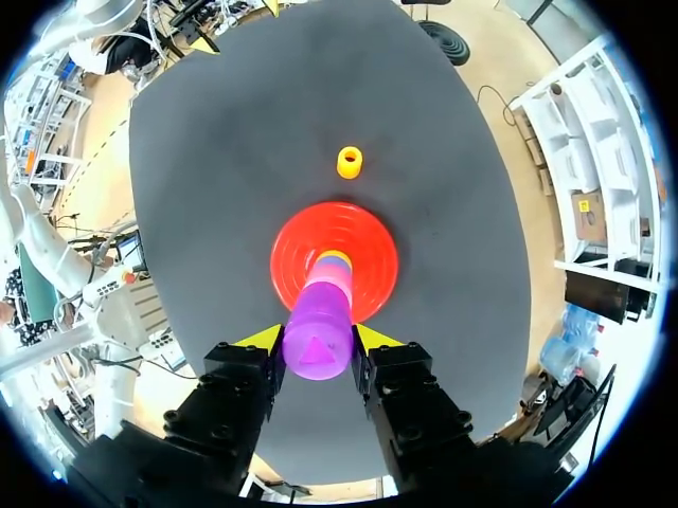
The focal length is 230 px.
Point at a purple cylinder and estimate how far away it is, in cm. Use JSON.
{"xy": [319, 333], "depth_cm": 12.1}
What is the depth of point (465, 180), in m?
0.281
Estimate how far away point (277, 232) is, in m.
0.311
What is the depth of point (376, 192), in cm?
29.5
